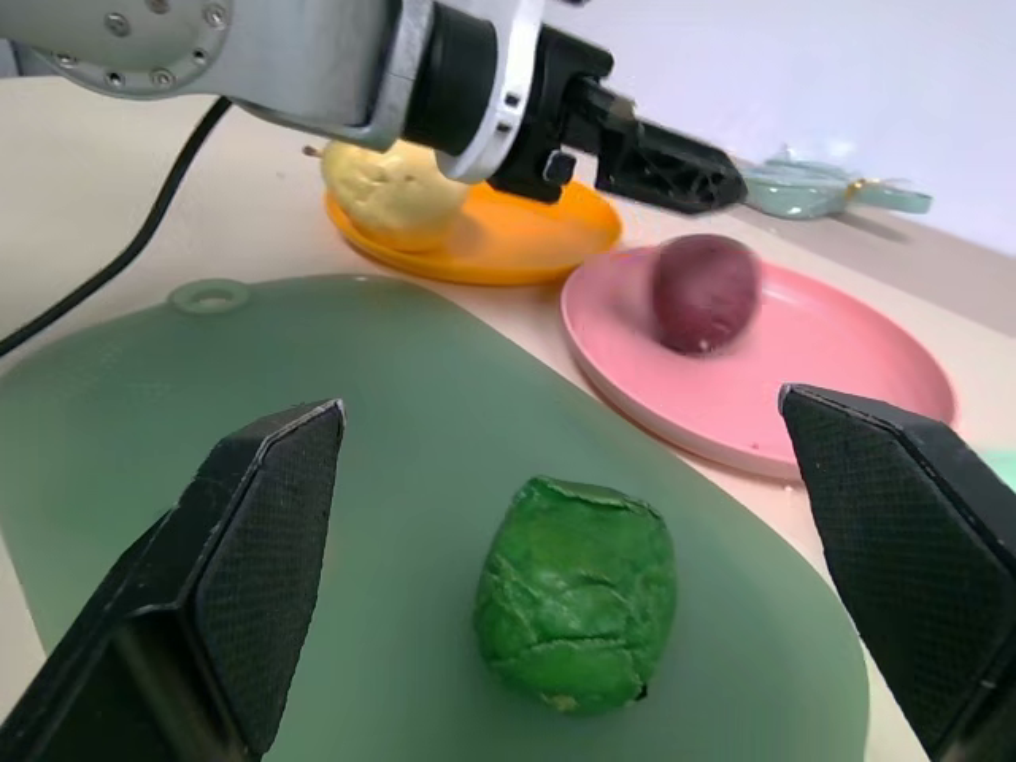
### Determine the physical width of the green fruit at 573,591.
About 4.9 centimeters.

